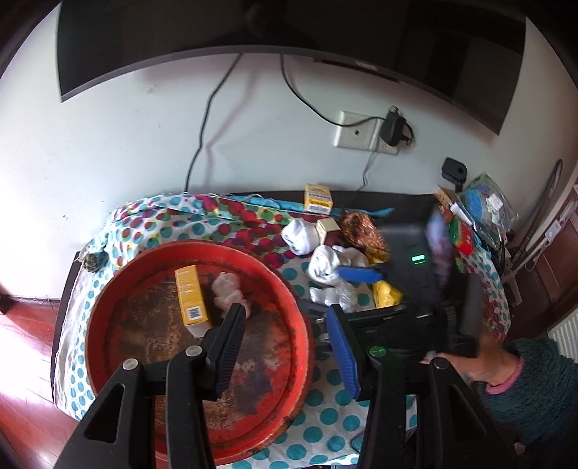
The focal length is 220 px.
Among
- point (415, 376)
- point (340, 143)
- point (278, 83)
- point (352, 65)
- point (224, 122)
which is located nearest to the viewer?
point (415, 376)

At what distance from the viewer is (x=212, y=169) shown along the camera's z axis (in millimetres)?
430

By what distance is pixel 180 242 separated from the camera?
12.84 inches

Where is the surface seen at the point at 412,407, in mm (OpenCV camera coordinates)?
(186, 233, 223)

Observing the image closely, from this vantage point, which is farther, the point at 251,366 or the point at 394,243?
the point at 251,366

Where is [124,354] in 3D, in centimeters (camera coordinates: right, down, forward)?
(-23.4, 15.4, 23.2)

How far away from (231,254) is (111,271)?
1.300 feet

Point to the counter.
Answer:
(69, 289)

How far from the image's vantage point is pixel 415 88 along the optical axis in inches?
12.94

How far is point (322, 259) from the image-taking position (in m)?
0.301

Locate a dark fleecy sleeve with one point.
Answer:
(535, 390)

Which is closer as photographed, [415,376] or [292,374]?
[415,376]

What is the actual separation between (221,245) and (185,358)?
0.898 ft

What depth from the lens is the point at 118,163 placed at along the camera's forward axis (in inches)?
13.83

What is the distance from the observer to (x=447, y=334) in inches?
4.24

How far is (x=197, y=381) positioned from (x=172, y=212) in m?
0.388

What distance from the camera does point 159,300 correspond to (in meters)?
0.298

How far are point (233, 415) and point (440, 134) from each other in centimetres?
73.2

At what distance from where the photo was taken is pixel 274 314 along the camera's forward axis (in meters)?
0.311
